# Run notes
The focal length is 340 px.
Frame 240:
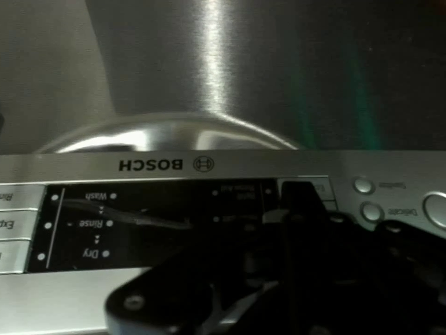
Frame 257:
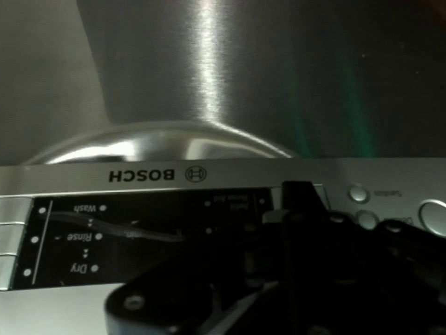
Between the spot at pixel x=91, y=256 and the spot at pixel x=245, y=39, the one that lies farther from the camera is the spot at pixel x=245, y=39.
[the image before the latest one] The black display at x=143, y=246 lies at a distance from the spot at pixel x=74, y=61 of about 18 centimetres.
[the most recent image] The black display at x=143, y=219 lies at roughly 17 centimetres from the camera.
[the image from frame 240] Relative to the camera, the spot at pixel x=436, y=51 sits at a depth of 31 centimetres.
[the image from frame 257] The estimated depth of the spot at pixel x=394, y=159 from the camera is 20 centimetres.
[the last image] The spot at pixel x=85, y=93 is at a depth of 25 centimetres.
